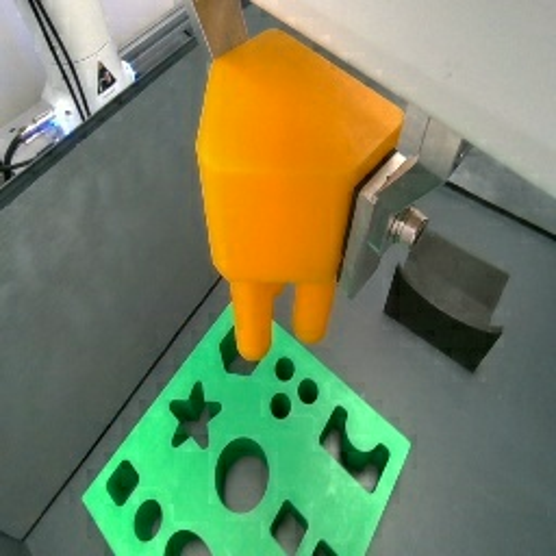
Q1. The spot at x=107, y=74: how much farther than the spot at x=481, y=292?
A1. around 98 millimeters

Q2. Taking 300 millimeters as the threshold, is the spot at x=20, y=131 beyond it from the camera?
A2. yes

Q3. Does the spot at x=237, y=383 fall at a range of less than 200 millimeters from the camera?
A3. no

Q4. Is the spot at x=396, y=170 more in the foreground than the spot at x=289, y=348?
A4. yes

Q5. Say how far the spot at x=333, y=239 is from the spot at x=107, y=74.
A5. around 564 millimeters

Q6. Find the depth of the spot at x=333, y=239.
A6. around 121 millimeters

